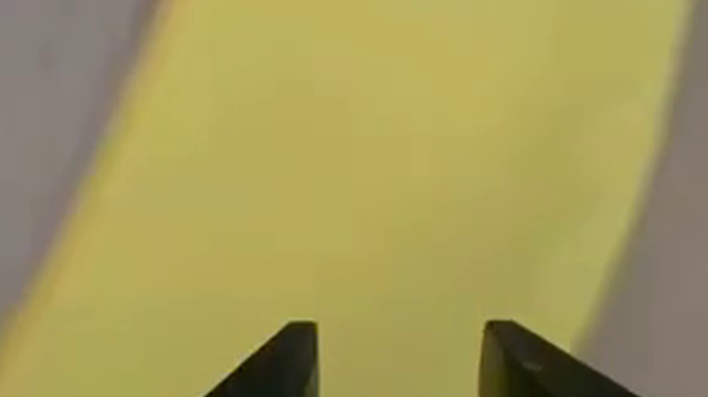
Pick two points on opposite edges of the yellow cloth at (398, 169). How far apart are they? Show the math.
Physical size ≈ 14.6 cm
Endpoints: (145, 54), (610, 265)
Size in the image = √((610 − 145)² + (265 − 54)²) = 511 px
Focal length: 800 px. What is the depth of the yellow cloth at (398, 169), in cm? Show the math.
Distance from the camera = focal length × physical size / size in the image = 800 × 14.6 / 511 = 22.9 cm
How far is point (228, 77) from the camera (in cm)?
23.4
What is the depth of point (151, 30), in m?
0.238
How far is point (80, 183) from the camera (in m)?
0.224
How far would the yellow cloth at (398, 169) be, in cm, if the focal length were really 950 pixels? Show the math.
Distance from the camera = focal length × physical size / size in the image = 950 × 14.6 / 511 = 27.1 cm
